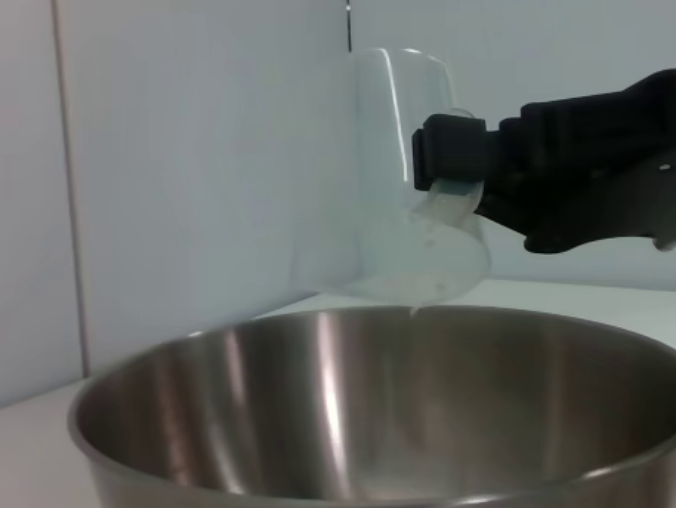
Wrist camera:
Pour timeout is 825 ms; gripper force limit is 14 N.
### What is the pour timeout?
The pour timeout is 825 ms.

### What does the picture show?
A black gripper holds a tilted, translucent cup over a large, shiny metal bowl on a white surface.

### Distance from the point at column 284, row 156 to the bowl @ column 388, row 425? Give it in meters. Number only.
0.470

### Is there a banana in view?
No, there isn't.

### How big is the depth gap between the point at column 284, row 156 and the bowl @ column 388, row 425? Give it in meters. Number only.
0.430

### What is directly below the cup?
A metal bowl.

